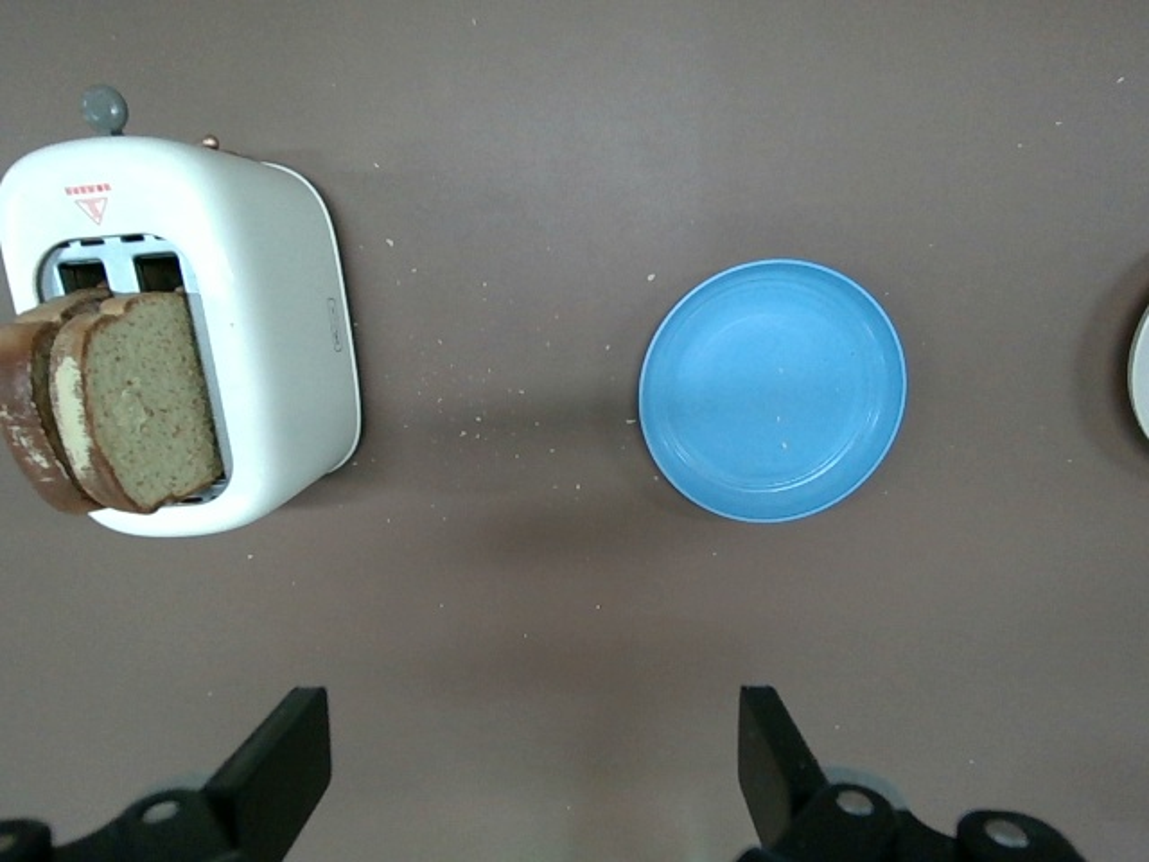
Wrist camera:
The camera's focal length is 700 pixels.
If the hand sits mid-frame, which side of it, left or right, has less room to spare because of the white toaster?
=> Left
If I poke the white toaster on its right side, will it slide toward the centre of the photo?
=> No
